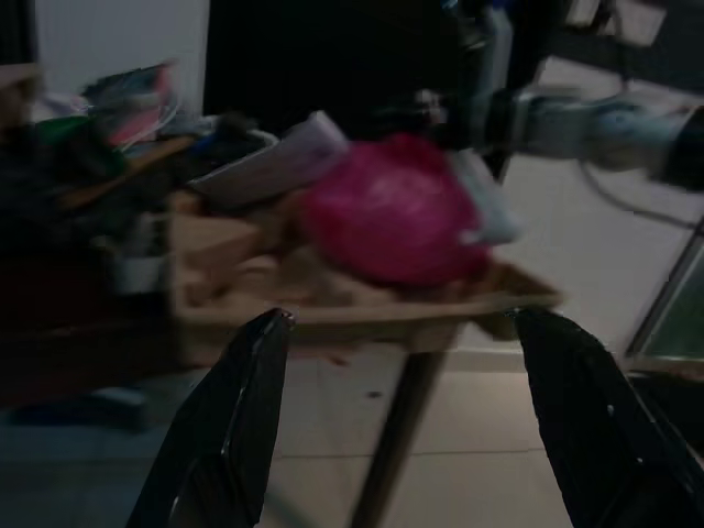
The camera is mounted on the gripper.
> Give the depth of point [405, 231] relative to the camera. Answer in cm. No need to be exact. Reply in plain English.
Measured from the camera, point [405, 231] is 40 centimeters away.
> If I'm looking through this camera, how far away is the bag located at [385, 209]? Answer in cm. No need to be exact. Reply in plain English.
The scene depth at the bag located at [385, 209] is 39 centimeters.
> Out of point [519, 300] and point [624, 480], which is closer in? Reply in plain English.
Between point [519, 300] and point [624, 480], the lens is nearest to point [624, 480].
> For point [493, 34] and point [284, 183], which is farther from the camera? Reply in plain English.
Checking point [493, 34] against point [284, 183], the farther from the camera turns out to be point [284, 183].
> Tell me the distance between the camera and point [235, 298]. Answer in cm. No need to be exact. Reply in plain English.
Point [235, 298] has a depth from the camera of 36 centimeters.
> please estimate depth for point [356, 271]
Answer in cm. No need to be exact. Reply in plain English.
Along the camera's viewing axis, point [356, 271] is 42 centimeters out.
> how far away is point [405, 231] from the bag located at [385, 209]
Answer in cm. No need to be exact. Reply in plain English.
The vector from the bag located at [385, 209] to point [405, 231] has a length of 3 centimeters.
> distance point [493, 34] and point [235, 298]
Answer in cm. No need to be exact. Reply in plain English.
distance from point [493, 34] to point [235, 298] is roughly 29 centimeters
